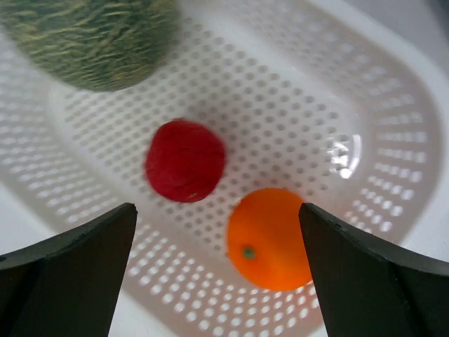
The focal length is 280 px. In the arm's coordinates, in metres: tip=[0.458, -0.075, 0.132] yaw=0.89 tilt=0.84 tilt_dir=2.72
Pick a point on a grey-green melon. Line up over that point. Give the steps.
Grey-green melon: pixel (97, 45)
Going straight down, the gripper lands at: (251, 185)
Offset right in the picture ≈ -0.080 m
Offset up in the picture ≈ 0.096 m
Picture right, in the arm's axes = (cos(yaw), sin(yaw)) = (cos(0.89), sin(0.89)) = (0.629, 0.777)
Picture up, in the arm's axes = (-sin(yaw), cos(yaw)) = (-0.777, 0.629)
Move = offset right · picture right + offset up · picture up = -0.080 · (0.629, 0.777) + 0.096 · (-0.777, 0.629) = (-0.125, -0.002) m
New position = tip + move = (0.458, -0.075) + (-0.125, -0.002) = (0.333, -0.077) m
Distance to move = √((-0.125)² + (-0.002)²) = 0.125 m
Already lined up (within 0.02 m)? 0.125 ≥ 0.02, so no
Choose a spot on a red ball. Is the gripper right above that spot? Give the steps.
Red ball: pixel (186, 158)
Going straight down, the gripper lands at: (251, 185)
Offset right in the picture ≈ -0.036 m
Offset up in the picture ≈ 0.026 m
Picture right, in the arm's axes = (cos(yaw), sin(yaw)) = (cos(0.89), sin(0.89)) = (0.629, 0.777)
Picture up, in the arm's axes = (-sin(yaw), cos(yaw)) = (-0.777, 0.629)
Move = offset right · picture right + offset up · picture up = -0.036 · (0.629, 0.777) + 0.026 · (-0.777, 0.629) = (-0.043, -0.012) m
New position = tip + move = (0.458, -0.075) + (-0.043, -0.012) = (0.415, -0.087) m
Distance to move = √((-0.043)² + (-0.012)²) = 0.045 m
Lined up (within 0.02 m)? 0.045 ≥ 0.02, so no
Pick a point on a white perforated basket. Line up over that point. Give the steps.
White perforated basket: pixel (326, 109)
Going straight down, the gripper lands at: (251, 185)
Offset right in the picture ≈ 0.063 m
Offset up in the picture ≈ 0.067 m
Picture right, in the arm's axes = (cos(yaw), sin(yaw)) = (cos(0.89), sin(0.89)) = (0.629, 0.777)
Picture up, in the arm's axes = (-sin(yaw), cos(yaw)) = (-0.777, 0.629)
Move = offset right · picture right + offset up · picture up = 0.063 · (0.629, 0.777) + 0.067 · (-0.777, 0.629) = (-0.012, 0.091) m
New position = tip + move = (0.458, -0.075) + (-0.012, 0.091) = (0.446, 0.016) m
Distance to move = √((-0.012)² + 0.091²) = 0.092 m
Already lined up (within 0.02 m)? 0.092 ≥ 0.02, so no
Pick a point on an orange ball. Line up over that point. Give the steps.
Orange ball: pixel (265, 243)
Going straight down, the gripper lands at: (251, 185)
Offset right in the picture ≈ 0.021 m
Offset up in the picture ≈ -0.033 m
Picture right, in the arm's axes = (cos(yaw), sin(yaw)) = (cos(0.89), sin(0.89)) = (0.629, 0.777)
Picture up, in the arm's axes = (-sin(yaw), cos(yaw)) = (-0.777, 0.629)
Move = offset right · picture right + offset up · picture up = 0.021 · (0.629, 0.777) + (-0.033) · (-0.777, 0.629) = (0.039, -0.004) m
New position = tip + move = (0.458, -0.075) + (0.039, -0.004) = (0.497, -0.079) m
Distance to move = √(0.039² + (-0.004)²) = 0.039 m
Already lined up (within 0.02 m)? 0.039 ≥ 0.02, so no
